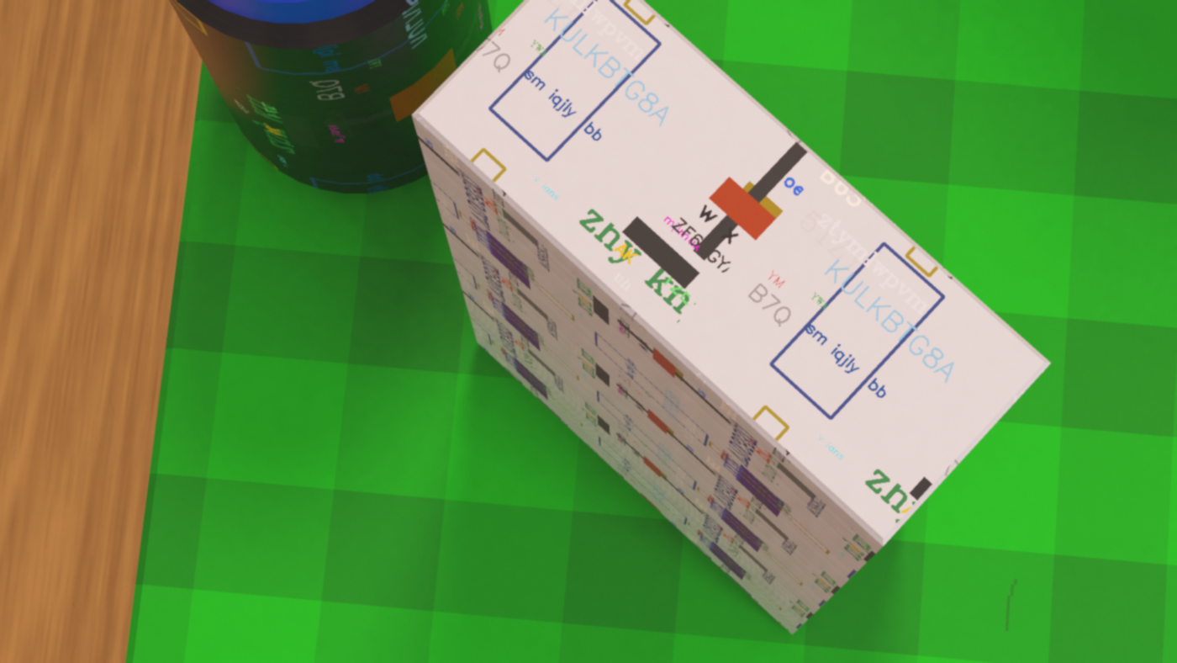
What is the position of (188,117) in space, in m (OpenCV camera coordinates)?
(-0.228, -0.122, 1.388)

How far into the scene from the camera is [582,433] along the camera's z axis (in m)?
0.514

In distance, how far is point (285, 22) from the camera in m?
0.422

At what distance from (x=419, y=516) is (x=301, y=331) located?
48 millimetres

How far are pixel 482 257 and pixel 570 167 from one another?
0.068m

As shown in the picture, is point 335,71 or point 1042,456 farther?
point 1042,456

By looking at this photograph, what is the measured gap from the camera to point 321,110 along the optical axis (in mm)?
466

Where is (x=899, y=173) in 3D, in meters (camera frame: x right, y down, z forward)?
(0.068, -0.035, 0.535)

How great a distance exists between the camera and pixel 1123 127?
53.7cm

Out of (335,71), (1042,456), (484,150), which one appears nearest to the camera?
(484,150)

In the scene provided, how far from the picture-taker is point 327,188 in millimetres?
528

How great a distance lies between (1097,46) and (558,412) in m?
0.146

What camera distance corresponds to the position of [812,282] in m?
0.349

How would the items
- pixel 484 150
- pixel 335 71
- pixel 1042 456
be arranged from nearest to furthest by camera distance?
1. pixel 484 150
2. pixel 335 71
3. pixel 1042 456

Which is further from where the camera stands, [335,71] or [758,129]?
[335,71]

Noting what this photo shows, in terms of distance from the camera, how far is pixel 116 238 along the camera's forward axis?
4.509ft

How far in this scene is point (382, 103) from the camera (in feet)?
1.540

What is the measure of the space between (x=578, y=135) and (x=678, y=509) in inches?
6.02

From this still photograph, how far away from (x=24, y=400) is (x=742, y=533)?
3.197 ft

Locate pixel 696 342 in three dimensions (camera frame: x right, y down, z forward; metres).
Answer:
(0.015, 0.002, 0.347)

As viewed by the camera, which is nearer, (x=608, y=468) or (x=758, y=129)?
(x=758, y=129)

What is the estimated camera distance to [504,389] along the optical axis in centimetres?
52.7

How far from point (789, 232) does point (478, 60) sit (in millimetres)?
52
